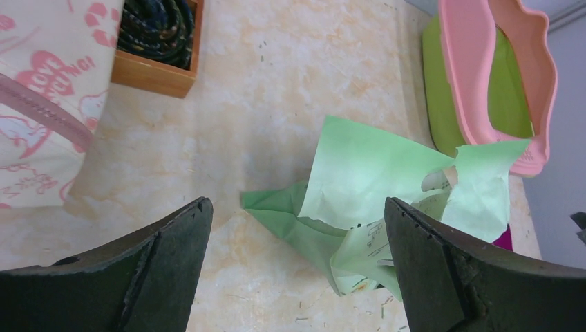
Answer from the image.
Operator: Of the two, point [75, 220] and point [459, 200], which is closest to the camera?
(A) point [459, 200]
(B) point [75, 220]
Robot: B
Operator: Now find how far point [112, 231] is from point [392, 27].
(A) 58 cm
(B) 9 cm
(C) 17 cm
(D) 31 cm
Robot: A
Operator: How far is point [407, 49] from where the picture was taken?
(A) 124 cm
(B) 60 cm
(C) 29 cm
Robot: B
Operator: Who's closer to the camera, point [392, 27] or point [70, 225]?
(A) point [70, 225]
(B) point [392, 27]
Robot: A
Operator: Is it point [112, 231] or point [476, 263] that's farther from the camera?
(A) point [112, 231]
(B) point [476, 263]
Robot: A
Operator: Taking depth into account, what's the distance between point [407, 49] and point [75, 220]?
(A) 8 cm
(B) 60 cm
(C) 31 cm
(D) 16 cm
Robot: B
